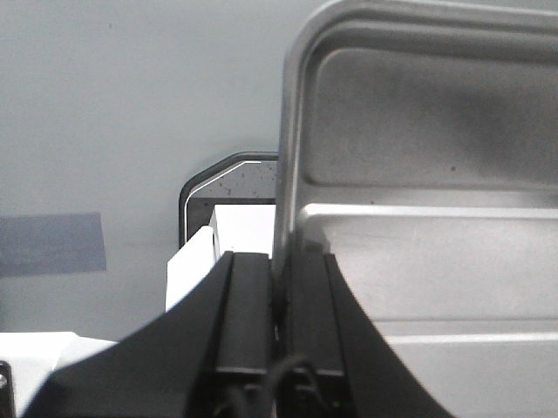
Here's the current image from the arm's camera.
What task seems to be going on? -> Possibly handling a grey metal-looking tray; it's not certain
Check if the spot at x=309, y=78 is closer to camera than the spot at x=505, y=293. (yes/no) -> yes
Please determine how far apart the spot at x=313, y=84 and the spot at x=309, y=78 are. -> roughly 0.3 cm
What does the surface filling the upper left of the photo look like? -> A plain, smooth grey surface
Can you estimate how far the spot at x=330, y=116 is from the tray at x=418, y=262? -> roughly 6.4 cm
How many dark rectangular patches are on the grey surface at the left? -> One
